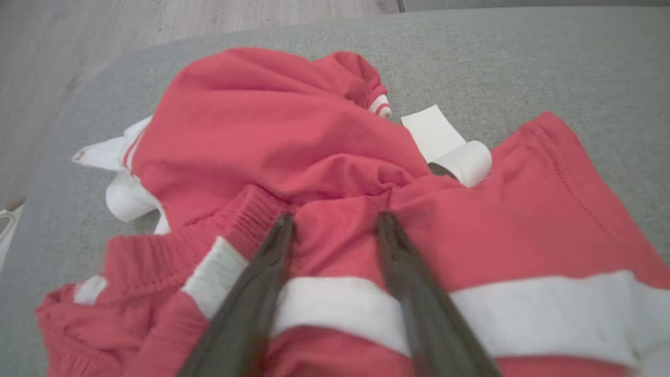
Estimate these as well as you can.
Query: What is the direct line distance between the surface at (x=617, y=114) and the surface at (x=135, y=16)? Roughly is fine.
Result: ~112 centimetres
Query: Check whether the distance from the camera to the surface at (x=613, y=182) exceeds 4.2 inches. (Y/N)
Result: Y
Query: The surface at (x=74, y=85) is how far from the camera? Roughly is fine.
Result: ~67 centimetres
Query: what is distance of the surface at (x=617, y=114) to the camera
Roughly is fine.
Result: ~15 centimetres
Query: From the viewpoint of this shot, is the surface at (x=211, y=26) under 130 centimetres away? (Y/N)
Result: Y
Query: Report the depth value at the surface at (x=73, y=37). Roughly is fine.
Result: ~74 centimetres
